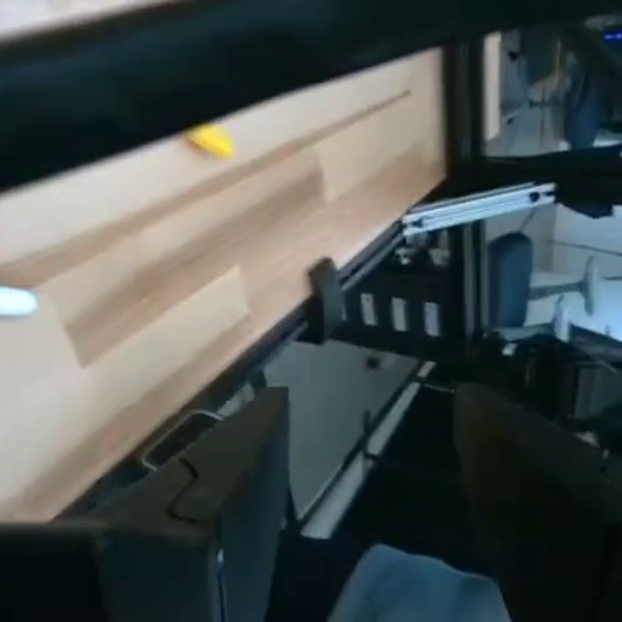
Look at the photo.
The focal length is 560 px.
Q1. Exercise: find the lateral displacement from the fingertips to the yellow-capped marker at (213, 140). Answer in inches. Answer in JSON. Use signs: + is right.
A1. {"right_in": -2.7}

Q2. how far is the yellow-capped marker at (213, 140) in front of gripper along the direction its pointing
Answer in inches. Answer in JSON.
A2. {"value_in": 7.8}

